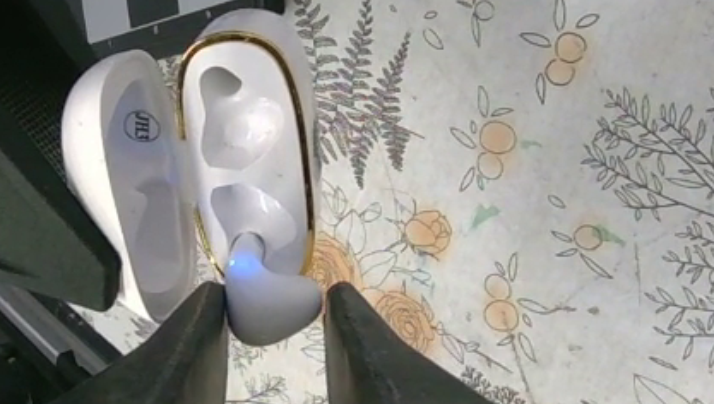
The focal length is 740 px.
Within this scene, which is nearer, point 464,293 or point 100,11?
point 464,293

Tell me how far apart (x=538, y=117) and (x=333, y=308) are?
0.458 ft

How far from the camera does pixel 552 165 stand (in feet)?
0.793

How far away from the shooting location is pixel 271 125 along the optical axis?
13.3cm

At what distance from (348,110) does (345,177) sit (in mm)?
26

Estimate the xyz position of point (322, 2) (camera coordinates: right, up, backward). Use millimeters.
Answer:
(-14, 77, -287)

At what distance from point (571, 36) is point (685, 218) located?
2.47 inches

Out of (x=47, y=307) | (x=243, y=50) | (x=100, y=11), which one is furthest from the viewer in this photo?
(x=47, y=307)

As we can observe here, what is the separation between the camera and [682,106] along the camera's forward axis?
0.217 metres

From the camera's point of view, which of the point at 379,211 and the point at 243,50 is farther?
the point at 379,211

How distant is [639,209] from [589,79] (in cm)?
4.1

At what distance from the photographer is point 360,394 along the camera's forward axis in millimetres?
91

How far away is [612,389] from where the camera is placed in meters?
0.241

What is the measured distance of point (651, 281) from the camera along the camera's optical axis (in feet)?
0.751

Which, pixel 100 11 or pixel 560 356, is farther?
pixel 100 11

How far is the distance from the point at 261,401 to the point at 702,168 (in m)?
0.215

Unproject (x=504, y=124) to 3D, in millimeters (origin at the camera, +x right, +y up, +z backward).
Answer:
(47, 25, -249)

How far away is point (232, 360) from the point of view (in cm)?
35.1

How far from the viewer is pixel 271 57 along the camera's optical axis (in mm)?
127

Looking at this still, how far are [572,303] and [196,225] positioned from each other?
14.4cm

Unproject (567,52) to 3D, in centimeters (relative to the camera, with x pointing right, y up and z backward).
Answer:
(6.3, 4.6, -23.3)

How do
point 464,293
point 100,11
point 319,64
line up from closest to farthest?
point 464,293 → point 319,64 → point 100,11

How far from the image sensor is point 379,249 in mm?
288
